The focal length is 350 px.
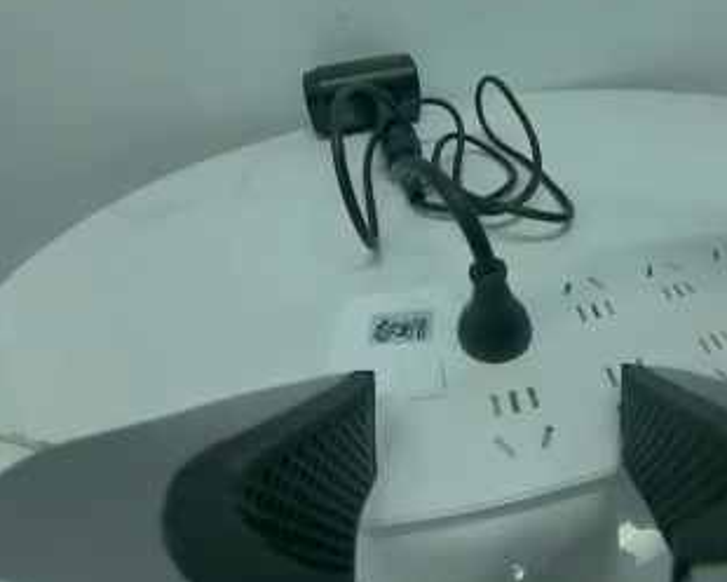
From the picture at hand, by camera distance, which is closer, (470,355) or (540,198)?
(470,355)

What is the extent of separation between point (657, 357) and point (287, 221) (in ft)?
0.82

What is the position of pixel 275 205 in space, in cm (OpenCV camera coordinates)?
(-7.3, -6.6, 29.6)

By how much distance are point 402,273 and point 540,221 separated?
3.66 inches

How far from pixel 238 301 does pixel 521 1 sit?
42.6 cm

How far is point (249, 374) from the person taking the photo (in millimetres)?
187

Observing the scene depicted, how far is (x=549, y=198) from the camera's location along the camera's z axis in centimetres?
21.3

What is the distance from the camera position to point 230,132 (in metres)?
0.43

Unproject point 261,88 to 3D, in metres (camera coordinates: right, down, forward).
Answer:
(-0.135, -0.227, 0.393)

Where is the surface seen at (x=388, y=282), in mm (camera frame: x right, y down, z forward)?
(13, -4, 202)

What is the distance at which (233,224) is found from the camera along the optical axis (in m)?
0.29

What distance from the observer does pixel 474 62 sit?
0.36 meters

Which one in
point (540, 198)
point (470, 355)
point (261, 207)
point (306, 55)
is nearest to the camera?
point (470, 355)

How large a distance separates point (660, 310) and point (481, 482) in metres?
0.10

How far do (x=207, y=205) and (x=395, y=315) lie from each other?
0.781ft

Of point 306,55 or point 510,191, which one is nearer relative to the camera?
point 510,191

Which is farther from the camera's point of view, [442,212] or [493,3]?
[493,3]

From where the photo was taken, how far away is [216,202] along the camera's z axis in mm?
323

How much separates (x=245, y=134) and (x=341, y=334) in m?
0.36

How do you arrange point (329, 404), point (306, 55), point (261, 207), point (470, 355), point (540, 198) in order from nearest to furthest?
point (329, 404)
point (470, 355)
point (540, 198)
point (261, 207)
point (306, 55)

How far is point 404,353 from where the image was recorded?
0.15 m

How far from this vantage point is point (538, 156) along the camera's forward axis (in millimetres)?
235

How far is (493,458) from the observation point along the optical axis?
0.363 ft
